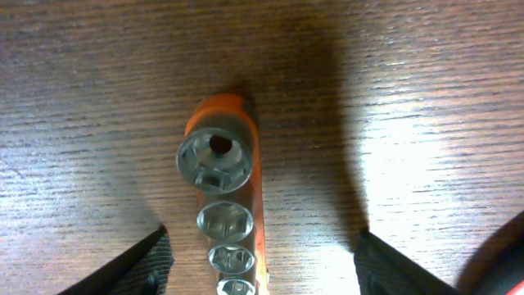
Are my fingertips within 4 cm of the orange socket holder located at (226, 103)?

No

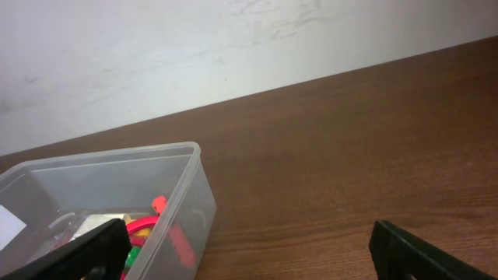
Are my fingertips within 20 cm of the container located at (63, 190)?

No

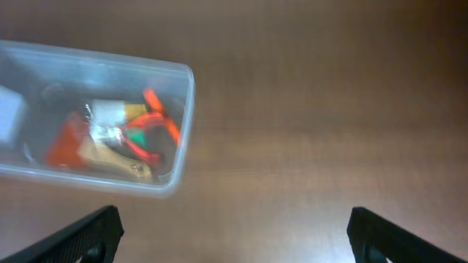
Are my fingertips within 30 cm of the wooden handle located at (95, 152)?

No

